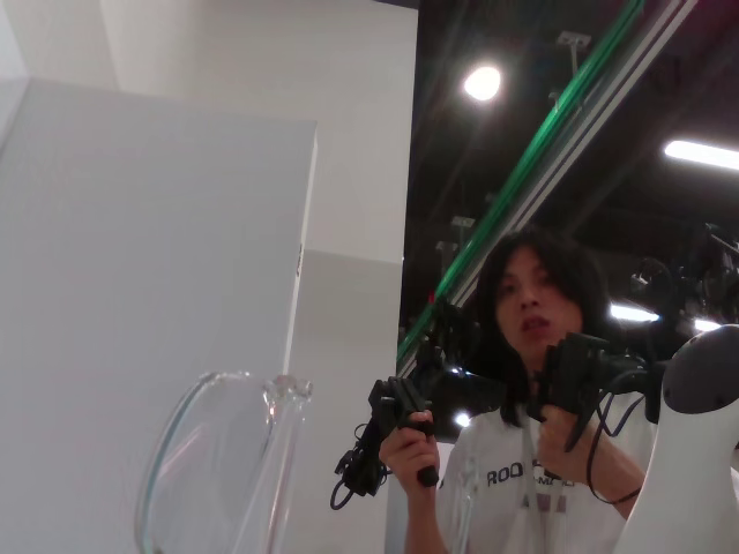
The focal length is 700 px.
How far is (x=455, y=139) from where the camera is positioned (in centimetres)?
438.4

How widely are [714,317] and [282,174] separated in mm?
652

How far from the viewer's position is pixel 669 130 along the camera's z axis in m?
3.87

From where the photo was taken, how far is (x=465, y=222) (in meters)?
5.00

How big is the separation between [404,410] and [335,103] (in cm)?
159.6

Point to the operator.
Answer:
[527, 439]

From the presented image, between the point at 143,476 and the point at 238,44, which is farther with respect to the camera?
the point at 238,44

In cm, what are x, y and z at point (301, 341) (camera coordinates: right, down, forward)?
(-16.8, 16.6, 195.7)

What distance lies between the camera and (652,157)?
405.6cm

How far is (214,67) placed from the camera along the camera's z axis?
91.61 inches

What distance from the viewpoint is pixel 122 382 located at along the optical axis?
781mm

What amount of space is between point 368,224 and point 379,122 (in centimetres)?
39.8

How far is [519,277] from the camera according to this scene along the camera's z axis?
1.12 m

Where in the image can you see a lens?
(218, 461)

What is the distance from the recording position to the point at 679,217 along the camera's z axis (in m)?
4.45

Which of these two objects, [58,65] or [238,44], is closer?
[58,65]

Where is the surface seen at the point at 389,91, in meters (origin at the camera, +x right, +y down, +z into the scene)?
(0.093, -0.650, 2.409)

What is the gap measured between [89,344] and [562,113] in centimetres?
291.1

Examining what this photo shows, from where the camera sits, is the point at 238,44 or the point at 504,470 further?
the point at 238,44
